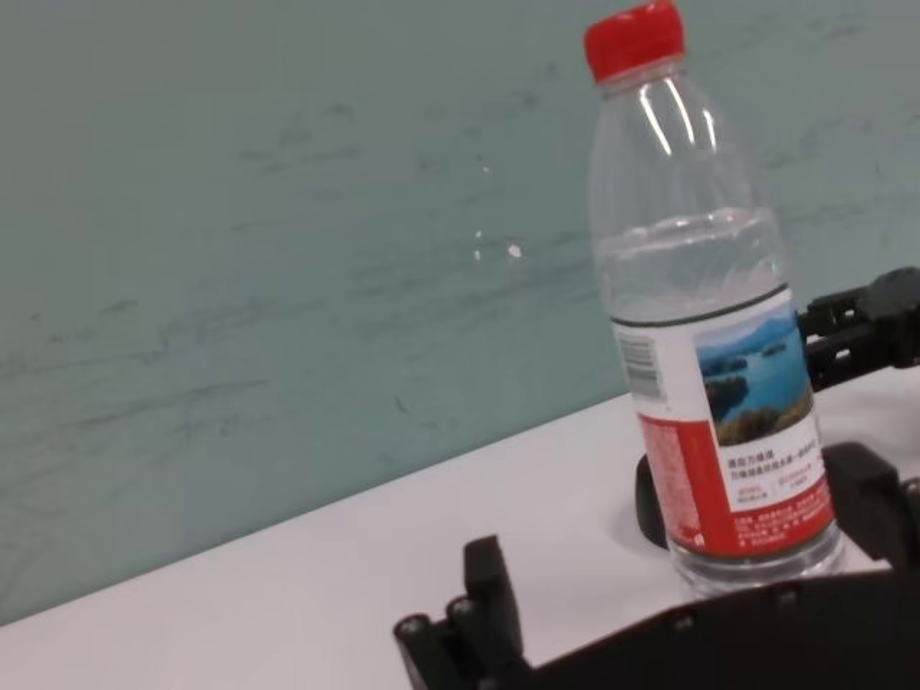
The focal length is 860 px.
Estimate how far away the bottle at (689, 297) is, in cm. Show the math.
Real size ≈ 5.9 cm
Edges: (610, 314), (785, 278)
Size in the image = √((785 − 610)² + (314 − 278)²) = 179 px
Distance from the camera = focal length × real size / size in the image = 860 × 5.9 / 179 = 28.3 cm
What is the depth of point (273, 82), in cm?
52.1
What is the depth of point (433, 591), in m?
0.422
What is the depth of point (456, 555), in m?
0.452
